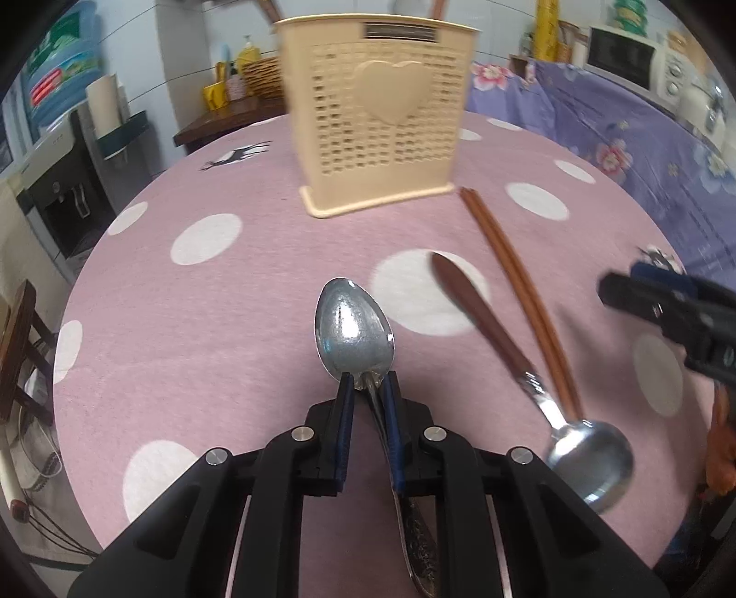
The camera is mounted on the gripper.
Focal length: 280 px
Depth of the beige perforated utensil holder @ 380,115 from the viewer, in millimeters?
Approximately 159 millimeters.

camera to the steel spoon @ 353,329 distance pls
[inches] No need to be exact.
The depth is 5 inches.

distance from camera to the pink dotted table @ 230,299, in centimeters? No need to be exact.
It's about 16 centimeters away.

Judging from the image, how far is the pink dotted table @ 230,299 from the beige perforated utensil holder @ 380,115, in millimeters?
Best guess: 157 millimeters.

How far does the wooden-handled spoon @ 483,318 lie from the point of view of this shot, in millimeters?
The camera is 140 millimeters from the wooden-handled spoon @ 483,318.

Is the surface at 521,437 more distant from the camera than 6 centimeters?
Yes

